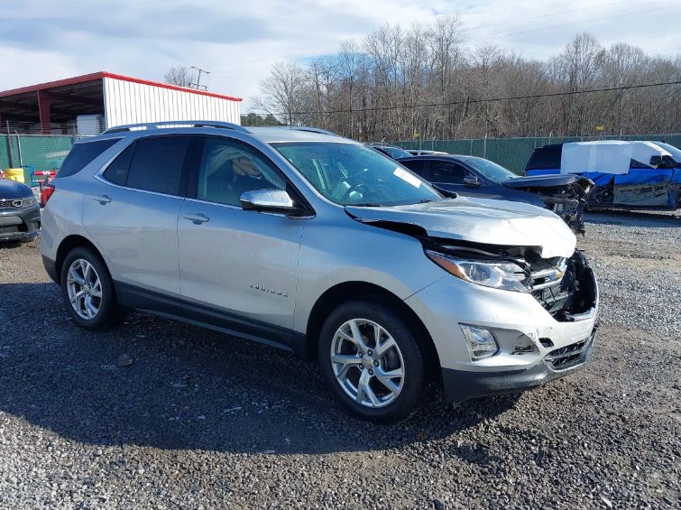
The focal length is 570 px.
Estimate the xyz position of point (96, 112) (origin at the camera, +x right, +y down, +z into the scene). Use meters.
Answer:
(-16.92, -9.86, 39.33)

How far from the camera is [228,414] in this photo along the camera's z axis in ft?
12.3

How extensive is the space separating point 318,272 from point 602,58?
57.0 m

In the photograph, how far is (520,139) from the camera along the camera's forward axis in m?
32.2

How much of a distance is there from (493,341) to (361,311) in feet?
2.63

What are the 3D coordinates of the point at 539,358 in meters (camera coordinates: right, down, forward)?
(1.16, 0.60, 3.32)

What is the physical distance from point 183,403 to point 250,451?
817 millimetres

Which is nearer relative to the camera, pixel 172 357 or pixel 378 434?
pixel 378 434

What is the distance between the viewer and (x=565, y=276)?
3925 millimetres

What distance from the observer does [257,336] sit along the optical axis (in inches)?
160

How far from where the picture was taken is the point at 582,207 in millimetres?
10986

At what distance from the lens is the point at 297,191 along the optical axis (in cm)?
393

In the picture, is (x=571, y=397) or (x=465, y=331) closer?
(x=465, y=331)

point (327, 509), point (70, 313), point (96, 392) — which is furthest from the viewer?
point (70, 313)

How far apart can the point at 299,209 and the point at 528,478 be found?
212 centimetres

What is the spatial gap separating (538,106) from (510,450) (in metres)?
56.6

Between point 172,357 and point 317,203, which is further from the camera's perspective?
point 172,357

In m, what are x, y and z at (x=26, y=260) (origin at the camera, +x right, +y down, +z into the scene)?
(-4.81, 0.08, 8.70)

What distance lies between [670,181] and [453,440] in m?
13.3

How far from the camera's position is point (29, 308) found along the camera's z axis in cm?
607

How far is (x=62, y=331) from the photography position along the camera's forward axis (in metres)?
5.32

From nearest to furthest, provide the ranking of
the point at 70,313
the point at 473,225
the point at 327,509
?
the point at 327,509 → the point at 473,225 → the point at 70,313

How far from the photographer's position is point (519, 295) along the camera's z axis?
3295 millimetres
